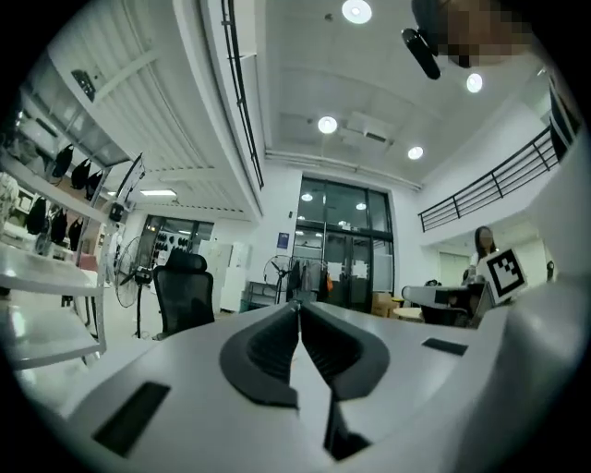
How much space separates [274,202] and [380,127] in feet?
12.691

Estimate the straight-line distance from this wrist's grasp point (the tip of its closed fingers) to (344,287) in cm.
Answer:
408.5

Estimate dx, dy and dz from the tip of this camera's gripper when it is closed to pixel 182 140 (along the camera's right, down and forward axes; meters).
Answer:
(-1.631, -1.393, 1.305)

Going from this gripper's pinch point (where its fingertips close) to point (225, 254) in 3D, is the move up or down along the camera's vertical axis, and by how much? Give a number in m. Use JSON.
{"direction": "down", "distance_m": 0.435}

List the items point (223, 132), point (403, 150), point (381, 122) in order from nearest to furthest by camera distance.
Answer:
point (223, 132), point (381, 122), point (403, 150)

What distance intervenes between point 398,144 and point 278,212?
14.441ft

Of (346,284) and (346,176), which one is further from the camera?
(346,176)

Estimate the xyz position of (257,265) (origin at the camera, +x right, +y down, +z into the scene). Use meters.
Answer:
(-1.021, 0.807, 3.497)

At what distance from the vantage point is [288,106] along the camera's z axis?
120.75 inches

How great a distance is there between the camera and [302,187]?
4496 millimetres

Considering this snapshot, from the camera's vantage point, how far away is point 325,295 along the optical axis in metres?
3.439

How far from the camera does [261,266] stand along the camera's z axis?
3.506 m

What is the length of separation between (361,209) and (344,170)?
1.480 meters

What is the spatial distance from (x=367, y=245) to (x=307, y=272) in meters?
2.138

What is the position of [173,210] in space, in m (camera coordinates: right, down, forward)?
(-3.988, -0.796, 3.592)

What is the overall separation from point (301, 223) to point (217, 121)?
3.260 metres

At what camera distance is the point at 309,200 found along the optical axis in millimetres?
4381

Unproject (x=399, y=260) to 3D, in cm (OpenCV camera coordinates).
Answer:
(319.3, 78.8, 369.7)

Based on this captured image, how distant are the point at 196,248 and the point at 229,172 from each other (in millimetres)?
3146

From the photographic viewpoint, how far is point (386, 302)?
2.990 m

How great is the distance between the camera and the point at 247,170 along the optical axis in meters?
2.136

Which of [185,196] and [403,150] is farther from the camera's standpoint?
[403,150]

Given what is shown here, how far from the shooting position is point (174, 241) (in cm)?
370.3

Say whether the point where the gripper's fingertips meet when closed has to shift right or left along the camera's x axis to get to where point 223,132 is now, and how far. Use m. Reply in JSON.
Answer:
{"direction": "left", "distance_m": 0.844}

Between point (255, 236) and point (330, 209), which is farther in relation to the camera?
point (330, 209)

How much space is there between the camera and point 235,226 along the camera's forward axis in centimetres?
374.7

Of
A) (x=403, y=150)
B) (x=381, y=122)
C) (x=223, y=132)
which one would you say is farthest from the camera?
(x=403, y=150)
